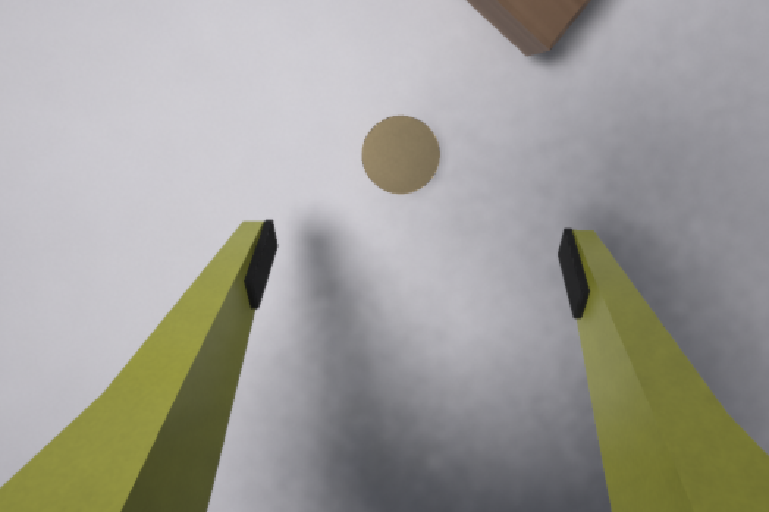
fingers to the coin forward along the gripper's axis: 1.2 inches
measured fingertip distance to the point at (288, 245): 1.7 inches
axial distance tip to the point at (116, 214): 0.6 inches
the coin lateral offset from jaws: 0.2 inches to the left
